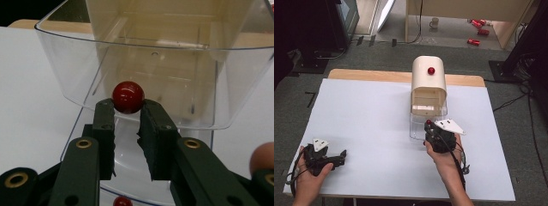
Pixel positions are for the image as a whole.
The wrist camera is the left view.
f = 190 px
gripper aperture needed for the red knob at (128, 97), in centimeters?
1.9 cm

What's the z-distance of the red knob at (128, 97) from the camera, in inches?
4.1 in

